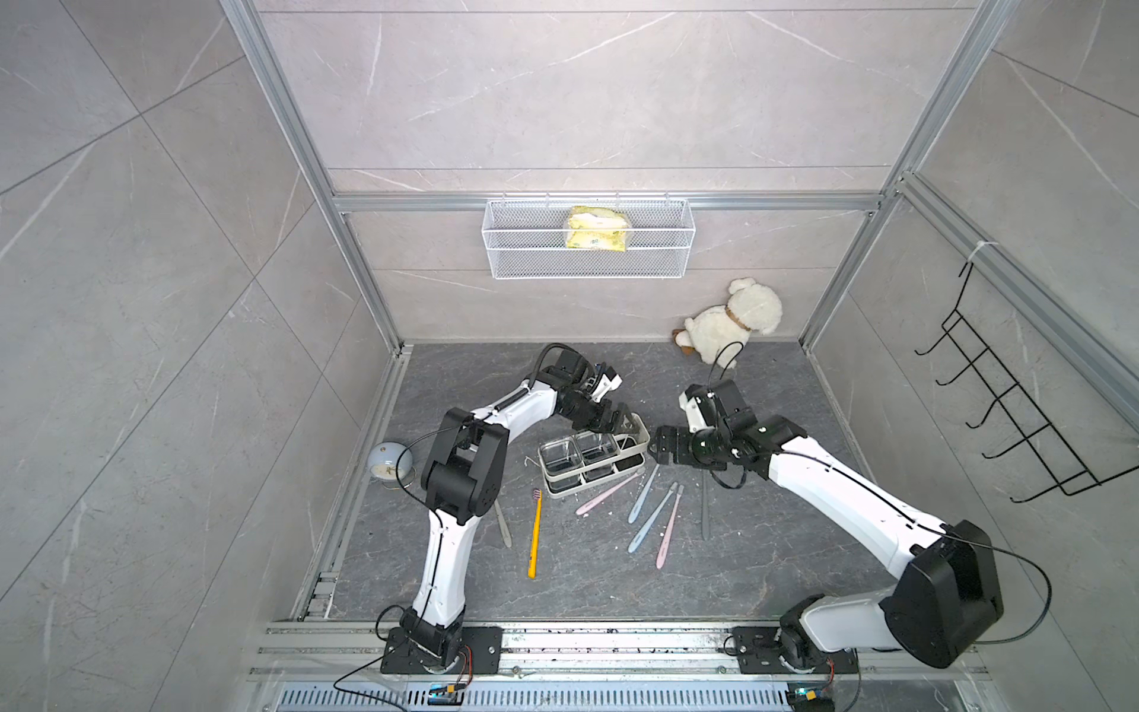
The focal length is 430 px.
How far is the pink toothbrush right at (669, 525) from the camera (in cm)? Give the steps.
Physical size ≈ 17.8 cm
Endpoints: (657, 566), (681, 484)
Size in pixels = √((681 - 657)² + (566 - 484)²) = 85 px
Distance = focal length · physical size / size in pixels = 430 · 17.8 / 85 = 90.0 cm
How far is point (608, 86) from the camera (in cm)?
77.9
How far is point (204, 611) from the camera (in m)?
0.649
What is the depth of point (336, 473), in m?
1.004
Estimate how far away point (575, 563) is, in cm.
84.9
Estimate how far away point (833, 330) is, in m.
1.201
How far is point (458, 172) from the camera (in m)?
0.906
